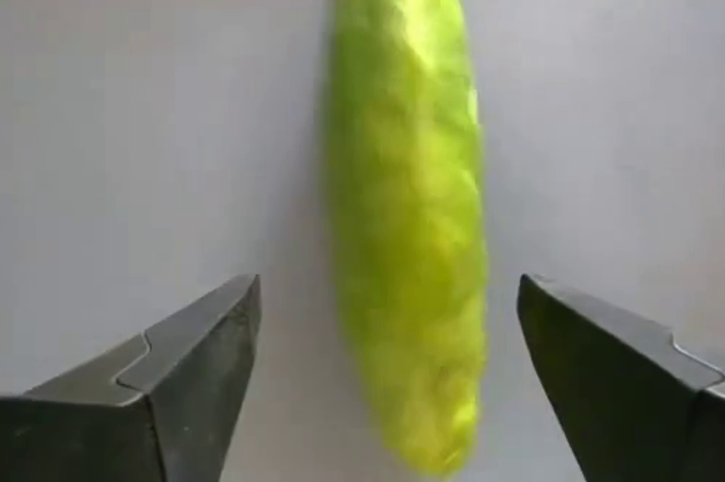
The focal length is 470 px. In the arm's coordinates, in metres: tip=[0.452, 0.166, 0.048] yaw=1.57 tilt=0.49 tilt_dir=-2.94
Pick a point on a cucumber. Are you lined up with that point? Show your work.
Cucumber: at (406, 208)
Spot straight below the gripper: (404, 299)
Error right in the image ≈ 0.000 m
Error up in the image ≈ 0.023 m
Image right, in the arm's axes = (cos(yaw), sin(yaw)) = (cos(1.57), sin(1.57)) = (0.001, 1.000)
Image up, in the arm's axes = (-sin(yaw), cos(yaw)) = (-1.000, 0.001)
Move = error right * image right + error up * image up = 0.000 * (0.001, 1.000) + 0.023 * (-1.000, 0.001) = (-0.023, 0.000) m
Goal = tip + move = (0.452, 0.166) + (-0.023, 0.000) = (0.429, 0.166) m
Distance to move = sqrt((-0.023)^2 + 0.000^2) = 0.023 m
Lined up (within 0.02 m)? 0.023 >= 0.02, so no
